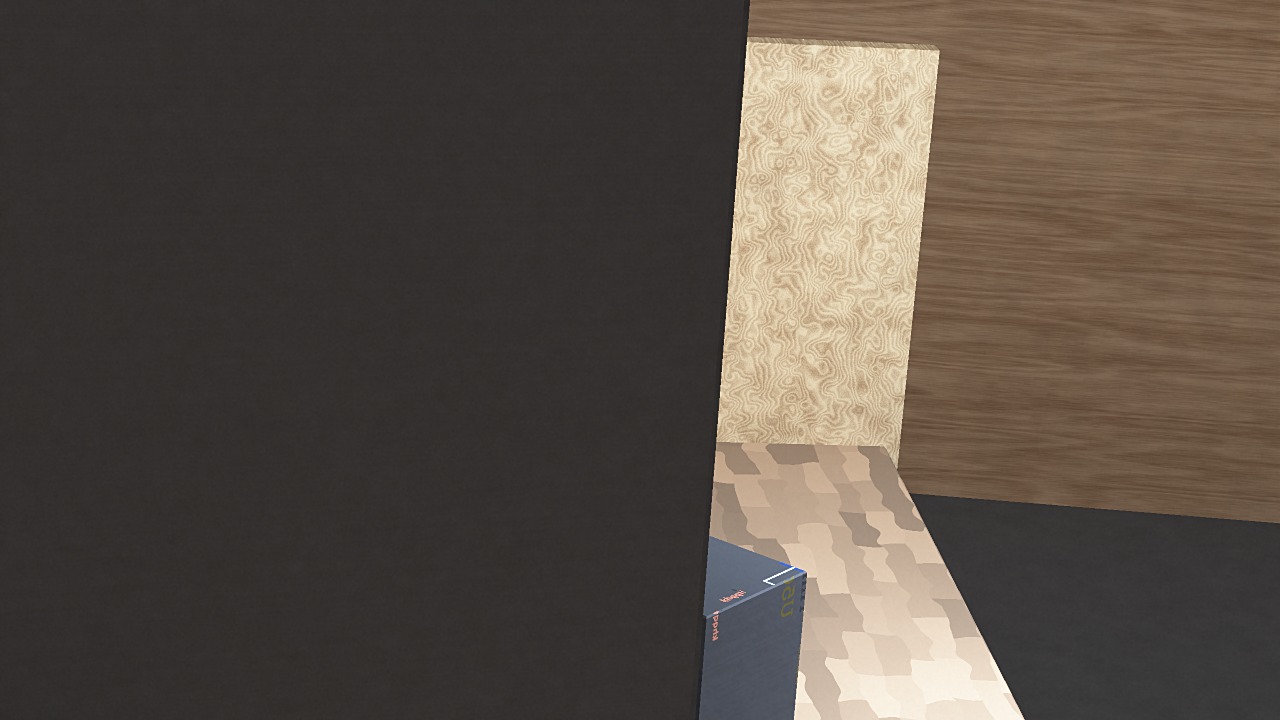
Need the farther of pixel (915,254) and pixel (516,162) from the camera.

pixel (915,254)

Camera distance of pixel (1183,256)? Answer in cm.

400.1 centimeters

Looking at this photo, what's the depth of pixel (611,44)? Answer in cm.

83.8 centimeters

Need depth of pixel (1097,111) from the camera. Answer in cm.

393.6 centimeters

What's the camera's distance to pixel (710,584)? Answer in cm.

110.1 centimeters

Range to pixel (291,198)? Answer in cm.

82.2 centimeters

